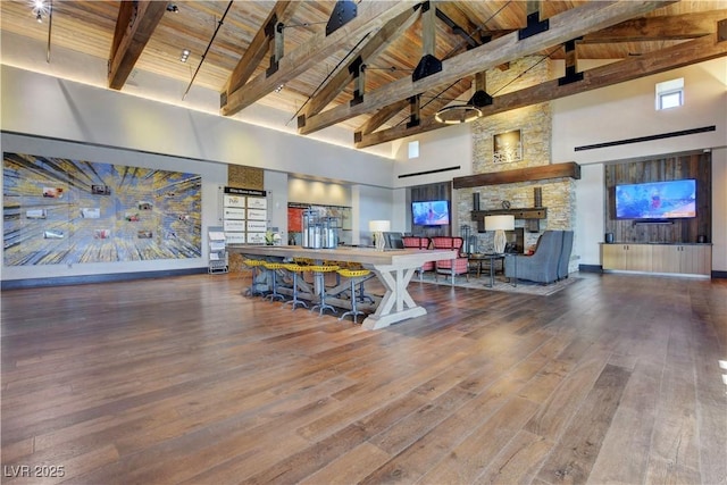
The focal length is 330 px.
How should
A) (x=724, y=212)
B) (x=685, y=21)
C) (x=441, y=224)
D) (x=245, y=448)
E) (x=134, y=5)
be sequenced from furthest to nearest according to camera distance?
(x=441, y=224), (x=724, y=212), (x=685, y=21), (x=134, y=5), (x=245, y=448)

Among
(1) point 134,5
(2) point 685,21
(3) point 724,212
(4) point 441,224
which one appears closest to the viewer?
(1) point 134,5

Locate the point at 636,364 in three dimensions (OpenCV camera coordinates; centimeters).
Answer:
(197, 88, 241)

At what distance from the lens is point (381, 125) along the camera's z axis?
1054 centimetres

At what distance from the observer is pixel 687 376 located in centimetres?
218

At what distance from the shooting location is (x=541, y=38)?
14.5ft

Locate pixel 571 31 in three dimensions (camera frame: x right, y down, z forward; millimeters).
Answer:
(2594, -2629, 4156)

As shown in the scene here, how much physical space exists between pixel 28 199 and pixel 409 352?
297 inches

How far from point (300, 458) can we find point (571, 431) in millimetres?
1264

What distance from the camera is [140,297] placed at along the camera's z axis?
17.0 ft

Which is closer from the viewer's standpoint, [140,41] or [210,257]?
[140,41]

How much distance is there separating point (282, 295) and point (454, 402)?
3.76m

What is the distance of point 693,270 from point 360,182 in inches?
344

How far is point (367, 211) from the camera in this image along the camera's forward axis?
12.2 meters

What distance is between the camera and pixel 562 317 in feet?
12.5

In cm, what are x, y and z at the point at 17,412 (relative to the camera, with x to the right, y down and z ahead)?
(-182, 90, 175)

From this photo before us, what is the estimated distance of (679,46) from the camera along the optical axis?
219 inches

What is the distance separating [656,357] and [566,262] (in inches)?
193

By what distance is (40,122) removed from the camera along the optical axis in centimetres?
595

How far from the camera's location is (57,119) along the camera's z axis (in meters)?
6.09

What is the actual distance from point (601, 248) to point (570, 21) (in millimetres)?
6132

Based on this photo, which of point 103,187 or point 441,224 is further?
point 441,224
